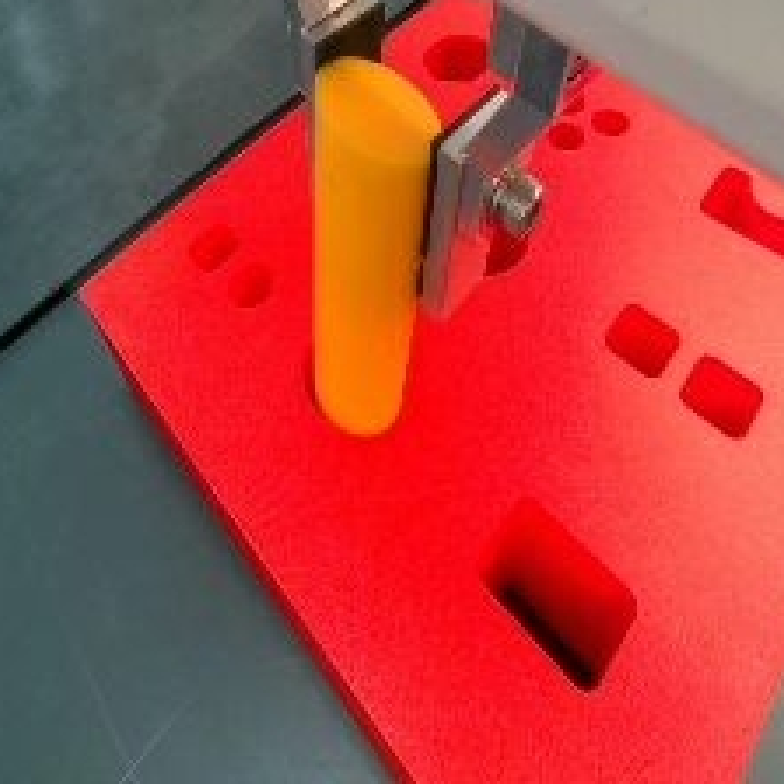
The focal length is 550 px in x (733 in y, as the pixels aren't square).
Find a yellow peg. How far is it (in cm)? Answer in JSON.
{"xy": [376, 131], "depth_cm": 11.5}
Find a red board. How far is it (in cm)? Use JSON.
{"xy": [579, 547], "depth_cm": 14.3}
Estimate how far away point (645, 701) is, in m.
0.122
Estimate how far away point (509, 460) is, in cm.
15.6
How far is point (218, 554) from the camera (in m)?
0.209
